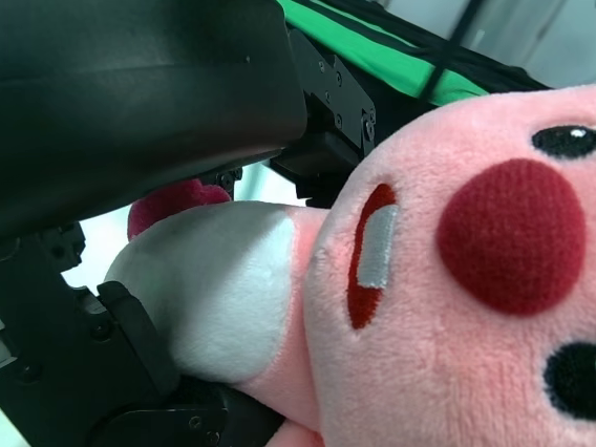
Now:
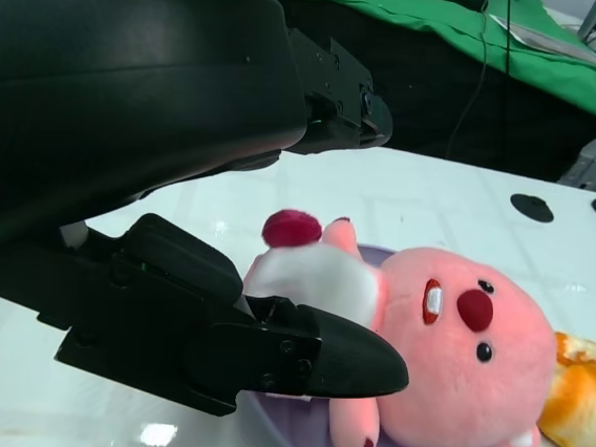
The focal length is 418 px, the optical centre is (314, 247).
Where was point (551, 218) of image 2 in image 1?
out of view
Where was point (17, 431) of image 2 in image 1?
out of view
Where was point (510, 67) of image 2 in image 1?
out of view
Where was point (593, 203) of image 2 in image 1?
out of view
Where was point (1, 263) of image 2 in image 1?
on the gripper
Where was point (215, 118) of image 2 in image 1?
on the gripper
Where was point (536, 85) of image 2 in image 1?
out of view
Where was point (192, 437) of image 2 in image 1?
out of view
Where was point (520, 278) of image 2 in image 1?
out of view
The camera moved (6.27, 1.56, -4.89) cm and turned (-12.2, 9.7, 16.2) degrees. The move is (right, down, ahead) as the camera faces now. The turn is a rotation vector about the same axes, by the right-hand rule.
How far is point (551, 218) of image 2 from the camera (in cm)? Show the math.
Match in image 1: out of view, so can't triangulate
Estimated depth ≈ 50.6 cm
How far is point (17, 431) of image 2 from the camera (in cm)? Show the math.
Match in image 1: out of view, so can't triangulate
Estimated depth ≈ 21.2 cm
